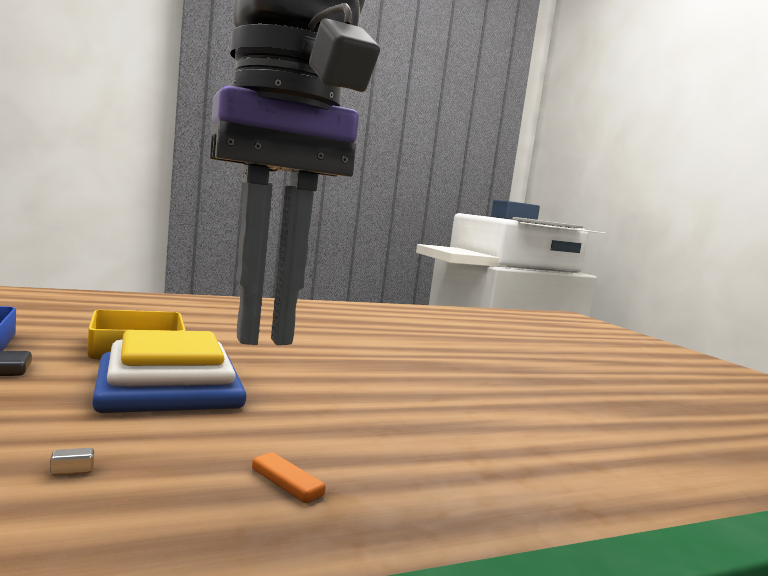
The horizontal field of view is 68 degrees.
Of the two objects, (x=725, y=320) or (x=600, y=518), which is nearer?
(x=600, y=518)

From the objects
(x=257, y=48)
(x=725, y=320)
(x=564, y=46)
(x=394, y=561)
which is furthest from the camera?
(x=564, y=46)

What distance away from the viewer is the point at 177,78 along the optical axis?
2.901 metres

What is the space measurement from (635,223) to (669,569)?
2960 millimetres

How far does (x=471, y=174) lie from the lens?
11.528 feet

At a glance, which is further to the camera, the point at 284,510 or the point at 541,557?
the point at 284,510

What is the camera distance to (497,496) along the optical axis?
425mm

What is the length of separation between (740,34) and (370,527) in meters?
2.991

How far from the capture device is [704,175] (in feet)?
8.716

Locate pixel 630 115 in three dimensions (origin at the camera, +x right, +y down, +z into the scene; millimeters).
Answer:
(1344, -941, 3078)

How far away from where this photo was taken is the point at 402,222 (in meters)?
3.390

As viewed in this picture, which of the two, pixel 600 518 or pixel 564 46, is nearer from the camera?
pixel 600 518

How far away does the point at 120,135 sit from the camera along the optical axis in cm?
284.8

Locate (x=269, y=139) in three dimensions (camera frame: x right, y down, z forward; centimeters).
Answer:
(-6.5, -8.4, 32.1)

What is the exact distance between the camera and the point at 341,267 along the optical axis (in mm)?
3290

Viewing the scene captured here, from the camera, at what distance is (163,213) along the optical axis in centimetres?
299.4

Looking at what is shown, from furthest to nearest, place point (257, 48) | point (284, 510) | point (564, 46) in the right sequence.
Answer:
point (564, 46) → point (284, 510) → point (257, 48)

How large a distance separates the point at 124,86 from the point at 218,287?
3.618ft

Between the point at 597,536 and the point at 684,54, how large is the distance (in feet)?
10.013

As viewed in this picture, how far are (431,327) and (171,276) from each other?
2271 mm

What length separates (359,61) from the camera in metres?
0.261

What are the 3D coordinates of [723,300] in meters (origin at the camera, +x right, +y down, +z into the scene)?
(1.527, 0.056, 2.539)

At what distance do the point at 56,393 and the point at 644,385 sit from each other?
72.0 centimetres
